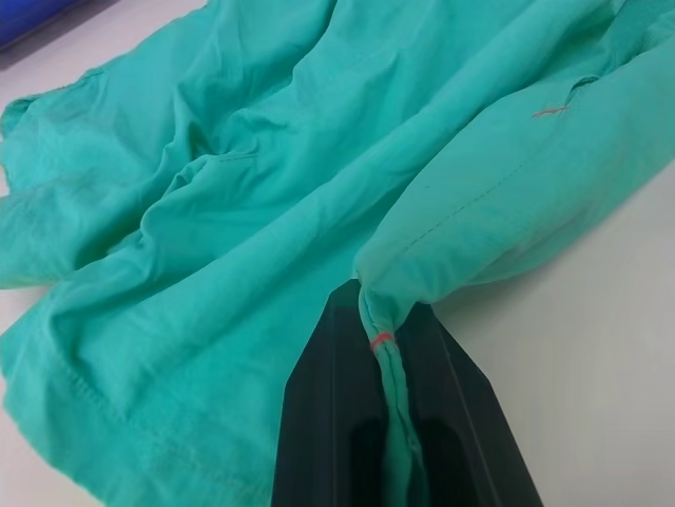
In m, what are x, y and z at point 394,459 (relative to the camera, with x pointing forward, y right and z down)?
(0.063, 0.009, 0.031)

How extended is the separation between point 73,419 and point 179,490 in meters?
0.041

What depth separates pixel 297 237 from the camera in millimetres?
123

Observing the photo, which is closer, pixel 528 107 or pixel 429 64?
pixel 528 107

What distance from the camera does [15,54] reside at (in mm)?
359

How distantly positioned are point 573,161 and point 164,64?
8.84 inches

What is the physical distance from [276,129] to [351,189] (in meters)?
0.063

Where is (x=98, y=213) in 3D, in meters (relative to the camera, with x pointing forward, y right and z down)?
(0.167, -0.097, -0.017)

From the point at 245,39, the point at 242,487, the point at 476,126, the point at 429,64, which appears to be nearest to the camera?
the point at 242,487

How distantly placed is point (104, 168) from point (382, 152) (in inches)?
5.36

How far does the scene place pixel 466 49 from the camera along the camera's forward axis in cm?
16.3

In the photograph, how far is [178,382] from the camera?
0.379ft

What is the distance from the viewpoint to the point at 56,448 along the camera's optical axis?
0.114 m

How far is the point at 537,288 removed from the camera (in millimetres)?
133

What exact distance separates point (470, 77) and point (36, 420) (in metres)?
0.171

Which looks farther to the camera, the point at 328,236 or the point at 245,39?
the point at 245,39

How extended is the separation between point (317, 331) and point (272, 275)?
53mm

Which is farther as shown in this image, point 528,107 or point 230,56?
point 230,56

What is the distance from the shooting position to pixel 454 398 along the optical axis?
0.200 ft

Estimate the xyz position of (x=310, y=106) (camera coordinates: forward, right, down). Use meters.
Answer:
(0.172, -0.011, -0.062)

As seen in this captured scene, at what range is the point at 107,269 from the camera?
0.143 metres

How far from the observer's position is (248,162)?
0.541 ft

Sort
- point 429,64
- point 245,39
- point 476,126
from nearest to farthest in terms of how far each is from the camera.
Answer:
point 476,126
point 429,64
point 245,39
